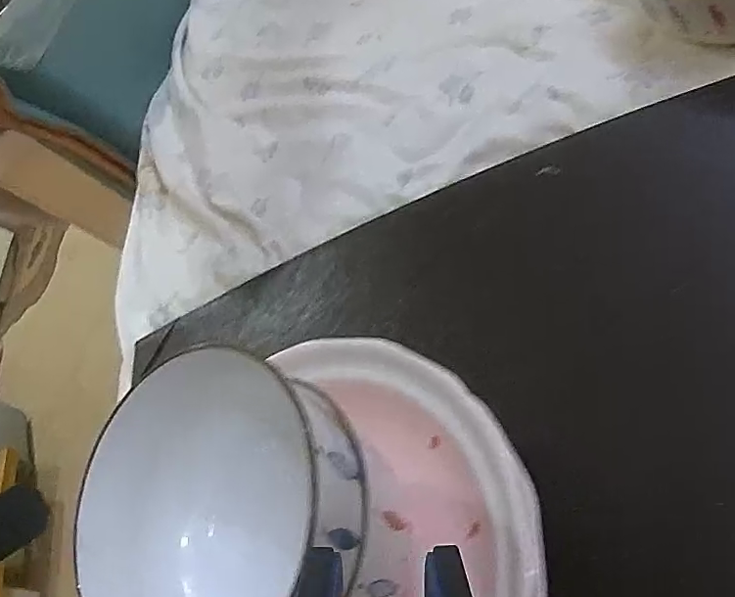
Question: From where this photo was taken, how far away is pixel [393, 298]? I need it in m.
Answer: Its depth is about 0.301 meters.

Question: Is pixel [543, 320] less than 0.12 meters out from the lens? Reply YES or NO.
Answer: NO

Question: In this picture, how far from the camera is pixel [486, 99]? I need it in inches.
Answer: 13.2 inches.

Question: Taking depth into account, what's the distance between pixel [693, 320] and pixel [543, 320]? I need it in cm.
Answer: Looks like 6.4 centimeters.

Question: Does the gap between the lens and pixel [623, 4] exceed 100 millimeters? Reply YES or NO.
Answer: YES

